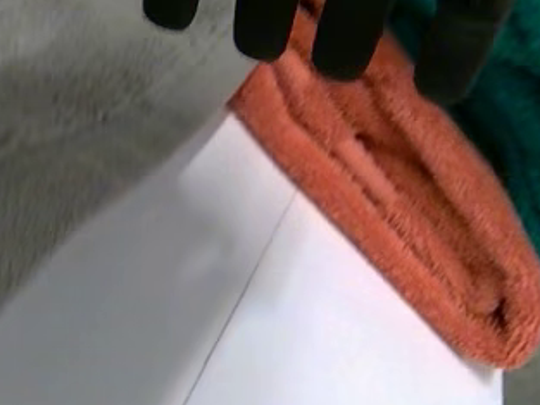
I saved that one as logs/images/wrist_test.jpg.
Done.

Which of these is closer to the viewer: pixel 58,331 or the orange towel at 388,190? pixel 58,331
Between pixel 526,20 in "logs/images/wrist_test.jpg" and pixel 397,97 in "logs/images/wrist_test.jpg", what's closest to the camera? pixel 526,20 in "logs/images/wrist_test.jpg"
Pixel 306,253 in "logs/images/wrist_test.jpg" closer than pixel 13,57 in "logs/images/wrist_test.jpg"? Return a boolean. False
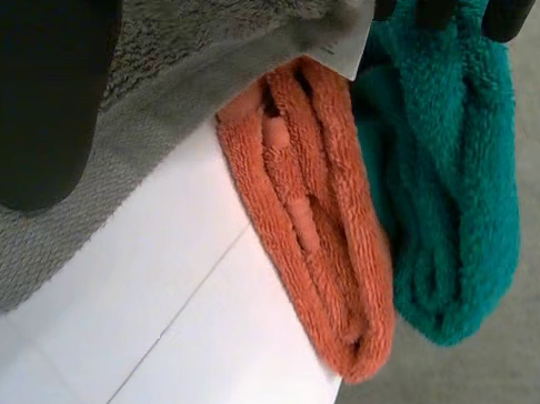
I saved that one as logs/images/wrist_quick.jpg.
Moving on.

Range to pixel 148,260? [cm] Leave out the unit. 17.1
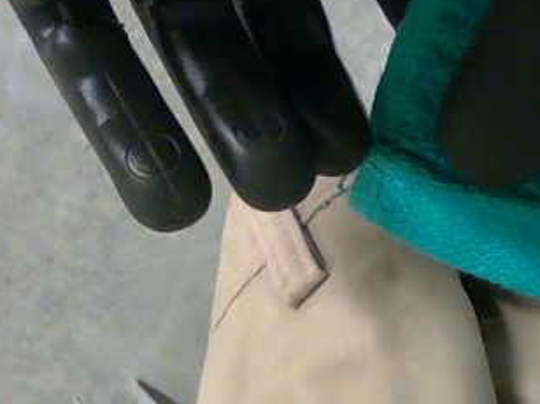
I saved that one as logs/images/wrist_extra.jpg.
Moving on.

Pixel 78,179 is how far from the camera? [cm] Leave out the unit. 55.2
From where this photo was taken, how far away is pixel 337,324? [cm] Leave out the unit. 14.7
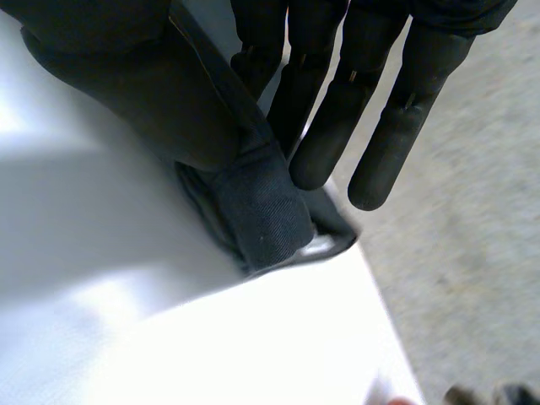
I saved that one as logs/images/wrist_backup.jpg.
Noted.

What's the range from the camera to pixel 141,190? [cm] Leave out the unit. 20.7
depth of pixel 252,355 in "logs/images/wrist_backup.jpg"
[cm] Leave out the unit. 23.5
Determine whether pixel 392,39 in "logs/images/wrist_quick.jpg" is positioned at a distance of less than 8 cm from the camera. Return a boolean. False
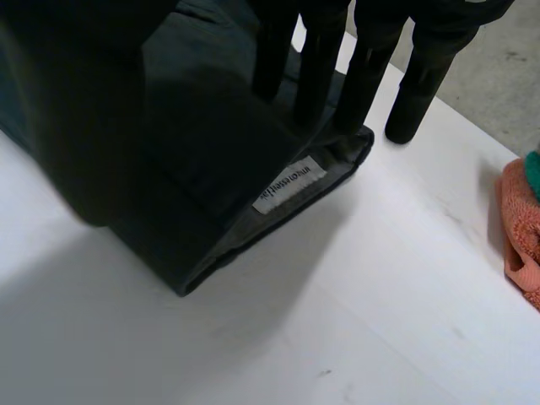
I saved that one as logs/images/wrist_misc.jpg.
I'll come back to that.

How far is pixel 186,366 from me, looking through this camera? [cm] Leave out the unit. 10.7
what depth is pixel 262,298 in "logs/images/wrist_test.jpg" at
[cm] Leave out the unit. 22.4
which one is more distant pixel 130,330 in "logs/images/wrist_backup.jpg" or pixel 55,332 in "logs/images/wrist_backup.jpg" pixel 130,330 in "logs/images/wrist_backup.jpg"
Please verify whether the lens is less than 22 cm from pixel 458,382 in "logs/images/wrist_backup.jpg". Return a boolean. False
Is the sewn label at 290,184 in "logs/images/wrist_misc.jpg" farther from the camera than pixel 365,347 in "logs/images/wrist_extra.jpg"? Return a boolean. True
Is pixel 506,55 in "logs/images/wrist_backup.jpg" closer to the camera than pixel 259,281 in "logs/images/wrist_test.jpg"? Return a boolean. False
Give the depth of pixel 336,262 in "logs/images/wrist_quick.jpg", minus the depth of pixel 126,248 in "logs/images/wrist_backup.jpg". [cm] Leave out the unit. 5.0
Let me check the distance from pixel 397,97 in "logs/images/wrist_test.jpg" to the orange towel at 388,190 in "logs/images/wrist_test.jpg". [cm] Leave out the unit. 3.7
